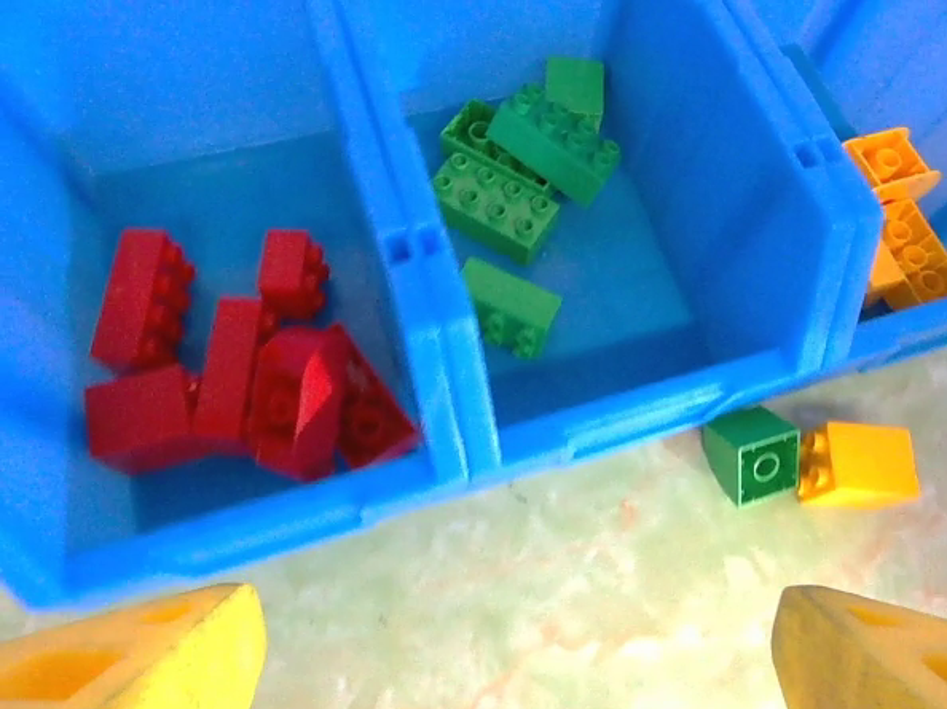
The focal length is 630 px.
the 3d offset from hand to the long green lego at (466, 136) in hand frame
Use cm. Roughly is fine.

Go 3 centimetres to the left, 2 centimetres up and 29 centimetres forward.

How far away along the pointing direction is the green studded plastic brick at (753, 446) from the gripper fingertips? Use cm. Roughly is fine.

Around 16 centimetres forward.

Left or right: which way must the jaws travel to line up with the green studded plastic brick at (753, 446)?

It's right for the green studded plastic brick at (753, 446).

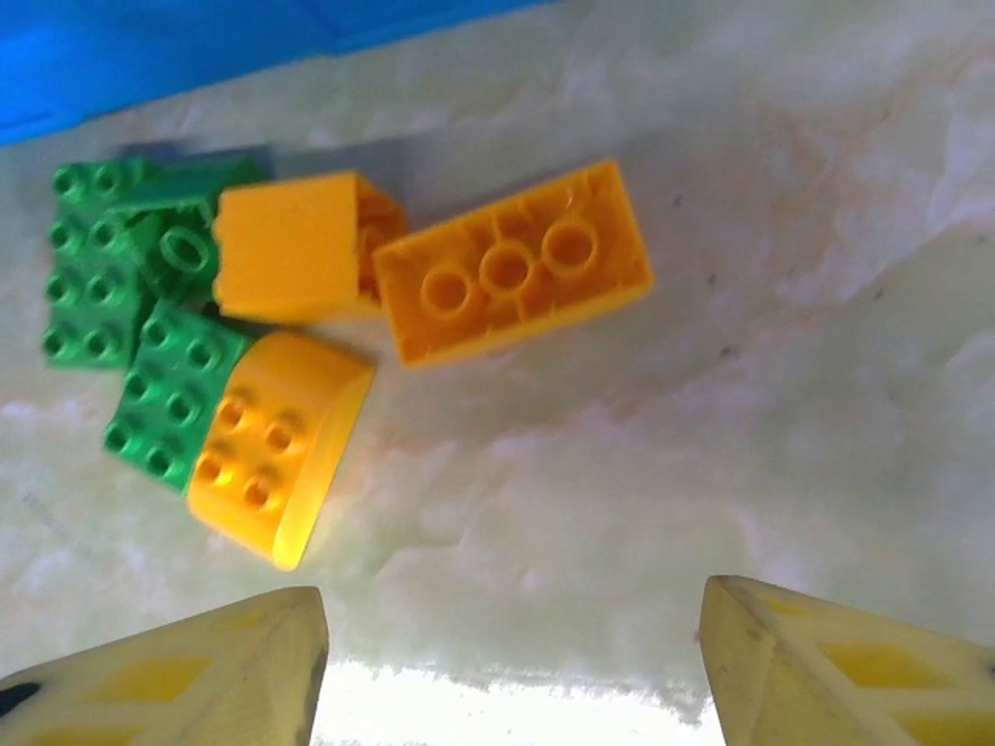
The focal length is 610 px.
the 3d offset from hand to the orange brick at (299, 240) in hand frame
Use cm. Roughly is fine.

Go 5 centimetres to the left, 4 centimetres up and 8 centimetres forward.

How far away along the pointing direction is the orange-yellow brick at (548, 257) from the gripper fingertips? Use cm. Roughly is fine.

Around 7 centimetres forward.

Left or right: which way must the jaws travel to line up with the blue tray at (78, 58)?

It's left for the blue tray at (78, 58).

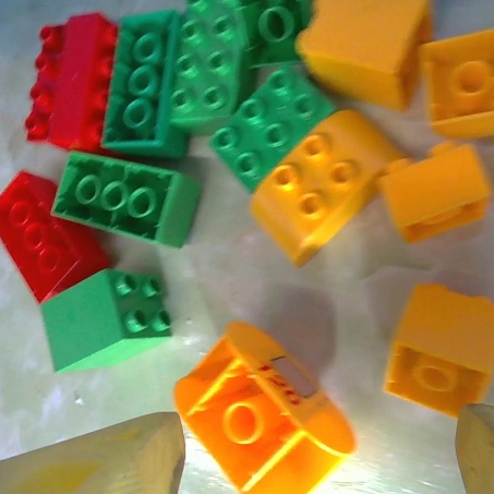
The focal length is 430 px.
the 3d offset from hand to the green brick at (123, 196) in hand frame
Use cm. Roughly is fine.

Go 9 centimetres to the left, 2 centimetres up and 11 centimetres forward.

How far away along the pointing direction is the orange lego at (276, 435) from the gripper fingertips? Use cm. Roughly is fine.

Around 3 centimetres forward.

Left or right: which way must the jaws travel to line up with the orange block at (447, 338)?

It's right for the orange block at (447, 338).

